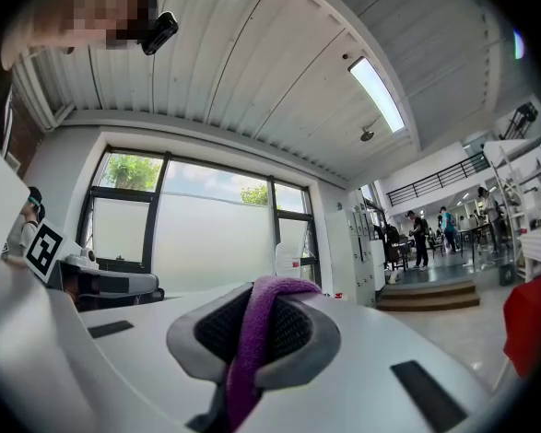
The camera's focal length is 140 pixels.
Q: Find the depth of the surface at (338, 134). Answer in m.
A: 1.95 m
Q: Distance between the surface at (142, 158) and the purple cloth at (254, 341) please
Answer in m.
A: 2.28 m
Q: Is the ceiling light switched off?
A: No, the ceiling light is on.
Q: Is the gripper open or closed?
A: The gripper looks closed on a piece of cloth.
Q: Taking the purple cloth at (254, 341) as the reference, how far behind it is the surface at (234, 97) in depth, in m?
A: 1.19 m
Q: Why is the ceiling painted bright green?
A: It isn't; the ceiling is white or grey.
